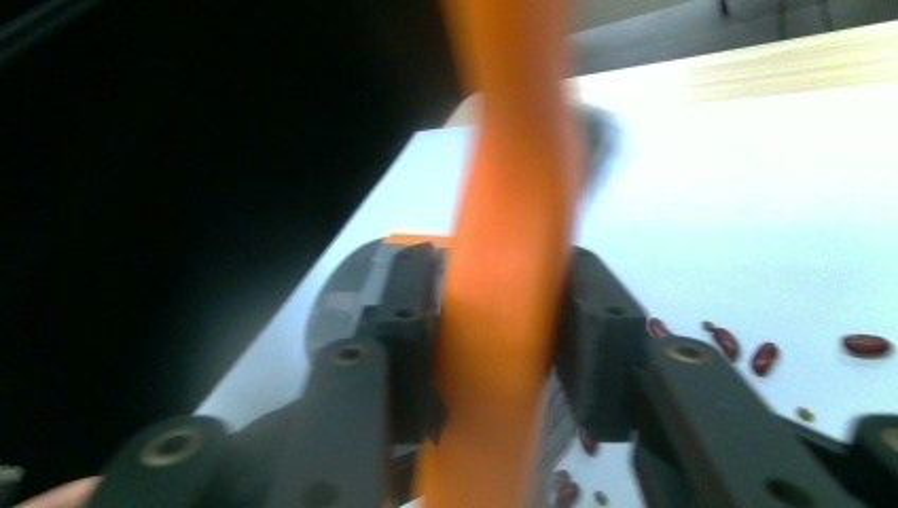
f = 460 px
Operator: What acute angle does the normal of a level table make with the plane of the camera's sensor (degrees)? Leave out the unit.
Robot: 37
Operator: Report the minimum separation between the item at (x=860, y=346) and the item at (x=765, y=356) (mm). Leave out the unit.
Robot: 24
